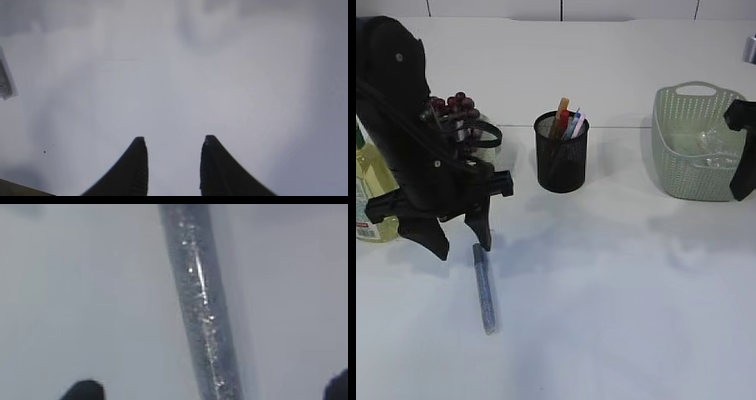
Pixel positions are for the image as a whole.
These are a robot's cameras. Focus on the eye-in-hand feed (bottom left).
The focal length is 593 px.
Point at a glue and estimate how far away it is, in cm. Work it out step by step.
Position in the image: (196, 296)
Opposite edges: (169, 255), (216, 247)
Span in pixels = sqrt((216 - 169)^2 + (255 - 247)^2) = 48 px
Physical span ≈ 1.6 cm
Depth = focal length * physical span / span in pixels = 593 * 1.6 / 48 = 19.8 cm
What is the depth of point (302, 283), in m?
0.20
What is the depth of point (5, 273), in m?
0.18
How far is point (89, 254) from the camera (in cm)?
18.6
